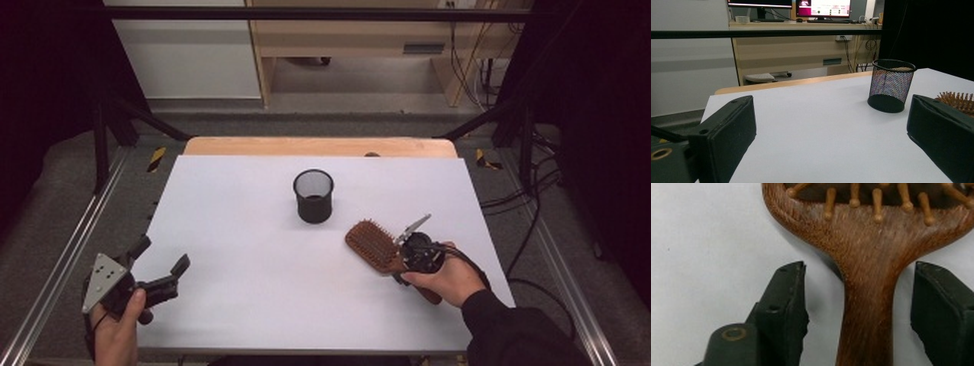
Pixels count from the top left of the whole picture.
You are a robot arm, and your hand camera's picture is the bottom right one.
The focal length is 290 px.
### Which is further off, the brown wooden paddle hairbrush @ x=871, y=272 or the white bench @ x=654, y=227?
white bench

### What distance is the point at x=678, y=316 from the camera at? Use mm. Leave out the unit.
122

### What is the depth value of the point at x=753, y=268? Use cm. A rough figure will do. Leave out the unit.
12

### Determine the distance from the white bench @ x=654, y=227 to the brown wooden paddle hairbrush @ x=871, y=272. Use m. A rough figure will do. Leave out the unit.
0.09

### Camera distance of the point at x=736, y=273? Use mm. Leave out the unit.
119

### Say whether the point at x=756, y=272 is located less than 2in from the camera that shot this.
nope

